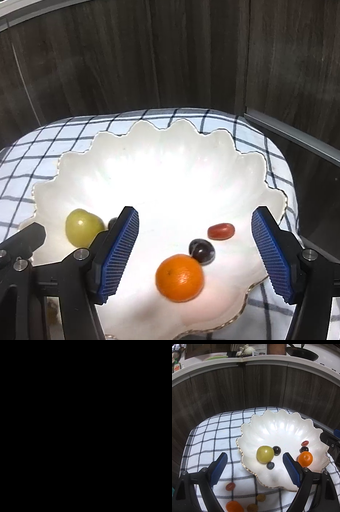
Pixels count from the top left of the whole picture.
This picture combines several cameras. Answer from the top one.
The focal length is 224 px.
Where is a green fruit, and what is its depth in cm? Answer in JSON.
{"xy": [82, 227], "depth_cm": 20.5}
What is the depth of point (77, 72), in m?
0.563
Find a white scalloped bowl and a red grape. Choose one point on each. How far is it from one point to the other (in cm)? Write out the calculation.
White scalloped bowl: pixel (170, 168), depth ~ 31.3 cm
Red grape: pixel (221, 231), depth ~ 22.8 cm
Gap in the image plane ~ 8.8 cm
Depth gap = 31.3 - 22.8 = 8.5 cm
Total distance = sqrt(gap in the image plane**2 + depth gap**2) = sqrt(8.8**2 + 8.5**2) = 12.2 cm
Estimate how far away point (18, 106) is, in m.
0.468
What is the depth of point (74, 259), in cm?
6.9
